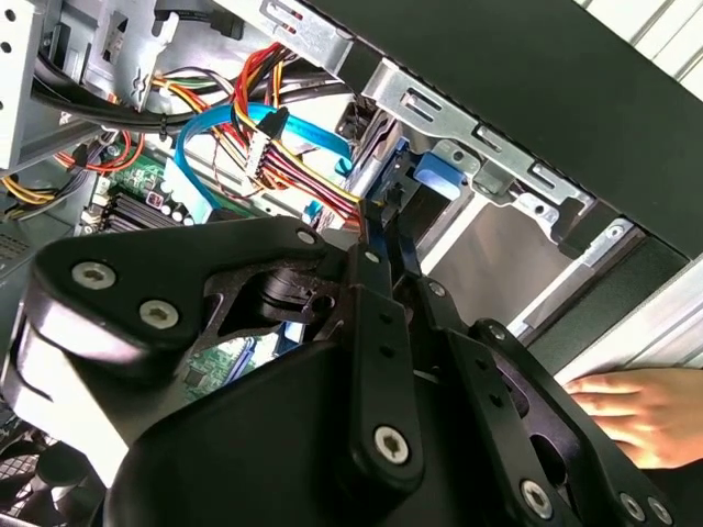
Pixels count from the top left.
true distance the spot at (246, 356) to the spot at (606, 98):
13.6 inches
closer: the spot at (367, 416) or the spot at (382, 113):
the spot at (367, 416)
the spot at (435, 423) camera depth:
3.3 inches
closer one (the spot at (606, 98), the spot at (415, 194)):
the spot at (606, 98)
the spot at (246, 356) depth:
15.5 inches
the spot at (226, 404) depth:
2.6 inches
